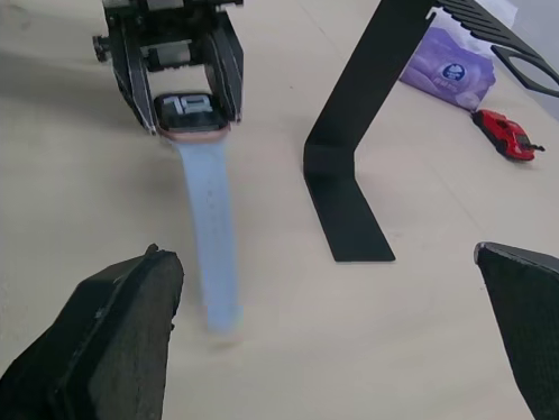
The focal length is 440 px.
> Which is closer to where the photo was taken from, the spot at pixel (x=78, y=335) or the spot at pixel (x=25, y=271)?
The spot at pixel (x=78, y=335)
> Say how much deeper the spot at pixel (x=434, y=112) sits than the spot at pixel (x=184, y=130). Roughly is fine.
~367 millimeters
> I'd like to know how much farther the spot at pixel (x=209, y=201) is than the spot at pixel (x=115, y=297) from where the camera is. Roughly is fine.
~145 millimeters
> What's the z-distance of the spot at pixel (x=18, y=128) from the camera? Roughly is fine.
~297 millimeters
